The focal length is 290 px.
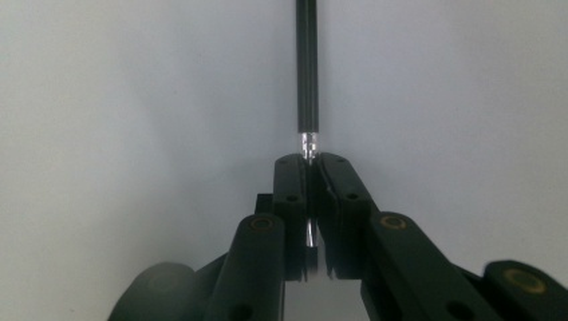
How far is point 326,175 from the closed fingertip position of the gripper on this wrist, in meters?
0.029

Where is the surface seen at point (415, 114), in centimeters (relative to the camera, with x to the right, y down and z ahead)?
(4.8, -1.7, 10.6)

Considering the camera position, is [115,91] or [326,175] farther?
[115,91]

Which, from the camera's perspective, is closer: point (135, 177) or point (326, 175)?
point (326, 175)

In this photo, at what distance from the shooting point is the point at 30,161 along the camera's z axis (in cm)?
12.2

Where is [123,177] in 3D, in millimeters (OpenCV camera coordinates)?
(-65, 7, 118)

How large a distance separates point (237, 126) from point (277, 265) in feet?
0.225

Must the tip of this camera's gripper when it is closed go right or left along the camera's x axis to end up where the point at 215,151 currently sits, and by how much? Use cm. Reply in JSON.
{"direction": "left", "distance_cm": 3.5}

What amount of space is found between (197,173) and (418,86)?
8.9cm

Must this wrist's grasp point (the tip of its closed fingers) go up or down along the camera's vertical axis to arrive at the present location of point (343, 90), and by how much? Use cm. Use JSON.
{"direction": "up", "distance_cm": 3.2}

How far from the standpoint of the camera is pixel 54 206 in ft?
0.401

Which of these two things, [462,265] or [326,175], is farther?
[462,265]

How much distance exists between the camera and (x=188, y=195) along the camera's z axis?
0.116 metres

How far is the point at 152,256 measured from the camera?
11.9 centimetres

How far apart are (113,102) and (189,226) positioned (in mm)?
59

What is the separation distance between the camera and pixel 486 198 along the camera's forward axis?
105mm

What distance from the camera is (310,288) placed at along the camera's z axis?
113mm

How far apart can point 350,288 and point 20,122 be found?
15.0cm

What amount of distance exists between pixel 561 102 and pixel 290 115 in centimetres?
9.5

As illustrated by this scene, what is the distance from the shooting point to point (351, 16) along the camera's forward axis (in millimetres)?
105

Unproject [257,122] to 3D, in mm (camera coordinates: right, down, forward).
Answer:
(-10, -14, 111)

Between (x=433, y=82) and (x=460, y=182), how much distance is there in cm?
3.8

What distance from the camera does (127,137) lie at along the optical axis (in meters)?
0.117

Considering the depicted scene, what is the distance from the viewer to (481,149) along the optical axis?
0.104 metres

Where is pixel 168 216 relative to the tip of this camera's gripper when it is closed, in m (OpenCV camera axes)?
(-0.055, 0.016, 0.005)
